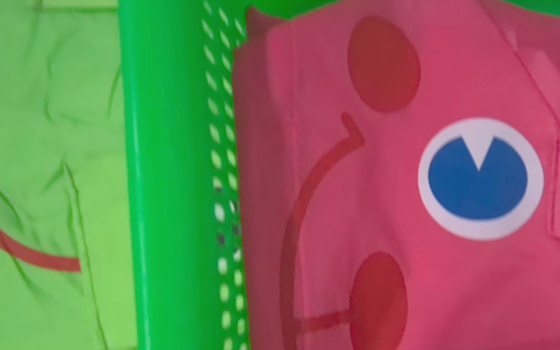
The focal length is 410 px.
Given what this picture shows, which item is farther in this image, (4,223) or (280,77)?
(4,223)

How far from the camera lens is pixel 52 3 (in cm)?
22.4

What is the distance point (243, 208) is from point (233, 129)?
0.080 feet

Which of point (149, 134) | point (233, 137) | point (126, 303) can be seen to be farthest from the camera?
point (126, 303)

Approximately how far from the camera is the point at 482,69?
16.1cm

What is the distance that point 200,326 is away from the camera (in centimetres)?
11.2

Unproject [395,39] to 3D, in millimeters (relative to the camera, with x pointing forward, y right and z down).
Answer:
(166, 47, -50)

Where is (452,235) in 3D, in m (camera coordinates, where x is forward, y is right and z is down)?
(0.154, 0.070, 0.023)

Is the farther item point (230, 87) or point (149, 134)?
point (230, 87)

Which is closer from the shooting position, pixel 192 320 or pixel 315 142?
pixel 192 320

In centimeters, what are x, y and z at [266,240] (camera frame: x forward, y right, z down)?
(14.6, -0.4, 2.2)

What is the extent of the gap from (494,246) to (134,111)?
0.13 metres

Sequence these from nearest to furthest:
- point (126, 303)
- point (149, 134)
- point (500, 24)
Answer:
1. point (149, 134)
2. point (500, 24)
3. point (126, 303)

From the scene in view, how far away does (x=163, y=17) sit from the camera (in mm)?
116

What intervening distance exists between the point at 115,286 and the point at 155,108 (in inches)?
4.70

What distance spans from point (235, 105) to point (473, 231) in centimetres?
10.1

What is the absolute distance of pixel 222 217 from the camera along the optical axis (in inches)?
5.13

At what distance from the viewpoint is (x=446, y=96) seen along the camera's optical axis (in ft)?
0.53

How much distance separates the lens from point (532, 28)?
16.7 cm

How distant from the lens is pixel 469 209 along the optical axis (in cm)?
15.4

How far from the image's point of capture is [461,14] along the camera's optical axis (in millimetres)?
165

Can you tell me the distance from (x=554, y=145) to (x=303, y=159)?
4.09 inches

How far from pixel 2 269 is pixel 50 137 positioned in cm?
6.0
